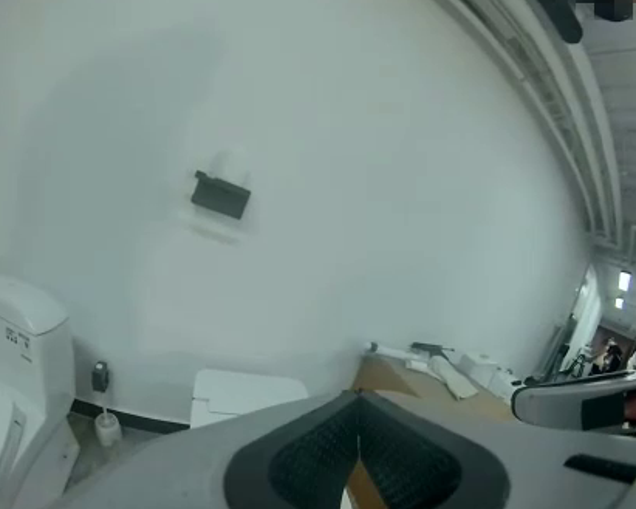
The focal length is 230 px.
The z-distance from the camera to the spot at 212,93 is 27 in.
From the spot at 220,251 to the spot at 430,157 it is 39 in.
The depth of the spot at 430,157 is 39 in.
Between the spot at 253,211 and the spot at 415,317, the one more in the foreground is the spot at 253,211.
The spot at 551,257 lies at roughly 65 in from the camera.
